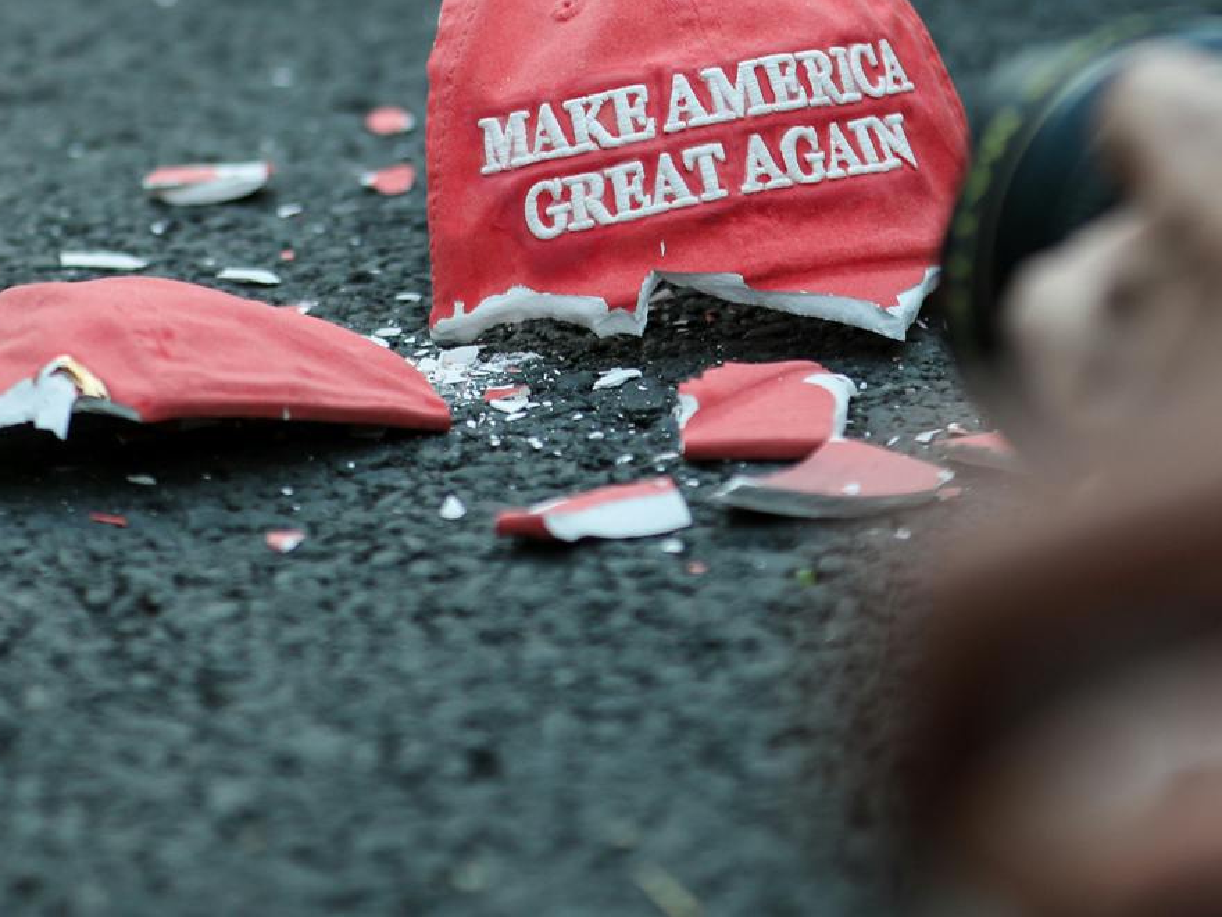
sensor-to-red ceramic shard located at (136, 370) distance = 1008 mm
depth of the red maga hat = 1080 mm
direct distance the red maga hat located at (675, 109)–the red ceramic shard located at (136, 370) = 175 mm
